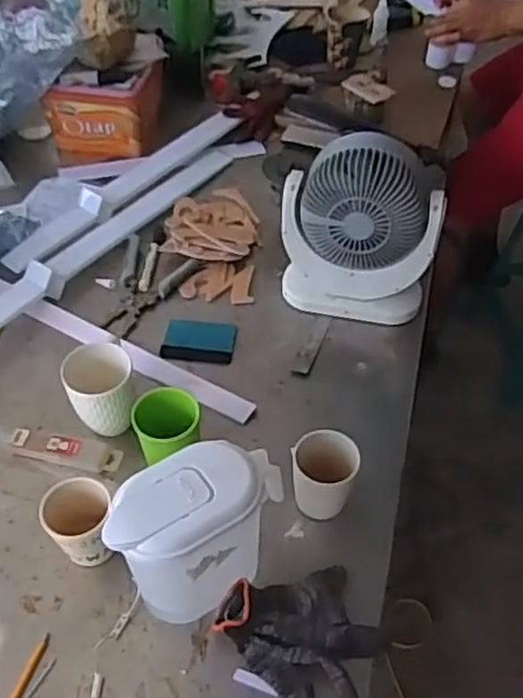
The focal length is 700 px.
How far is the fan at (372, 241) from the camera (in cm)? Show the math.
Edges: (364, 132), (364, 323)
True size ≈ 26.0 cm
Size in the image = 323 − 132 = 191 px
Distance from the camera = focal length × true size / size in the image = 700 × 26.0 / 191 = 95.3 cm
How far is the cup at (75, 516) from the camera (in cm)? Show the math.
Edges: (81, 476), (81, 567)
True size ≈ 10.0 cm
Size in the image = 567 − 476 = 91 px
Distance from the camera = focal length × true size / size in the image = 700 × 10.0 / 91 = 76.9 cm
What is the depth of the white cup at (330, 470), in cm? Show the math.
Edges: (324, 429), (324, 521)
True size ≈ 10.5 cm
Size in the image = 521 − 429 = 92 px
Distance from the camera = focal length × true size / size in the image = 700 × 10.5 / 92 = 79.9 cm
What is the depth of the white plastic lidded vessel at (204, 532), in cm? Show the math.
Edges: (129, 572), (280, 471)
True size ≈ 18.5 cm
Size in the image = √((280 − 129)² + (572 − 471)²) = 182 px
Distance from the camera = focal length × true size / size in the image = 700 × 18.5 / 182 = 71.2 cm
